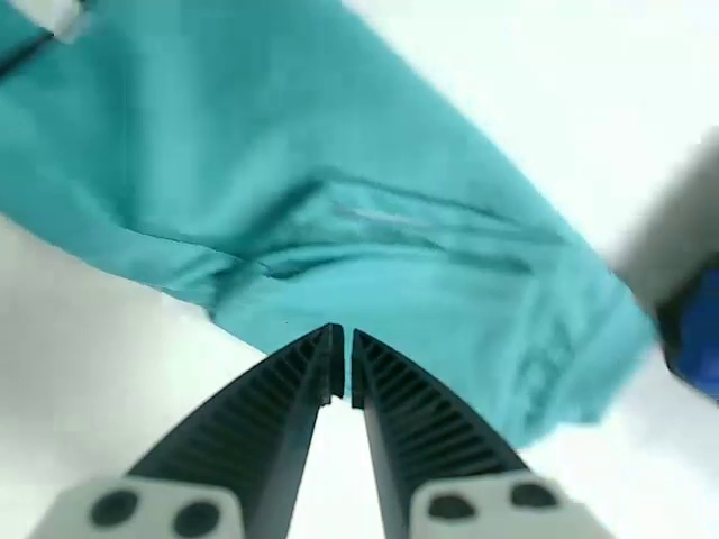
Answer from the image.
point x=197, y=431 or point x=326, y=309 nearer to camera Point x=197, y=431.
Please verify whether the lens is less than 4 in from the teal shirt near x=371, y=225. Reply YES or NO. NO.
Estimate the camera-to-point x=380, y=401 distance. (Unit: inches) ~4.1 in.
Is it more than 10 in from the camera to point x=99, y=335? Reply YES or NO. NO.
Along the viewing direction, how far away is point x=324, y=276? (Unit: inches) ~8.5 in.
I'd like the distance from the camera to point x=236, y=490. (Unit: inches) ~3.2 in.
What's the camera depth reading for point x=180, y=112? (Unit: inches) ~7.9 in.
